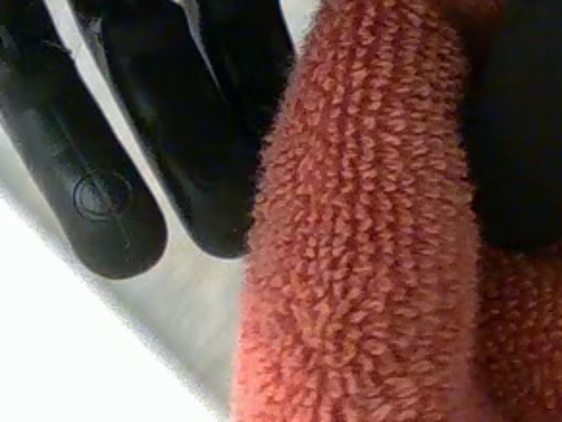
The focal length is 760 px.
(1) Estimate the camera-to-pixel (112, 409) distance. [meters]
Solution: 0.572 meters.
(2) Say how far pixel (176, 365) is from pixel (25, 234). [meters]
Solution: 0.168 meters.
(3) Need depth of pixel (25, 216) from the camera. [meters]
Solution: 0.649 meters.
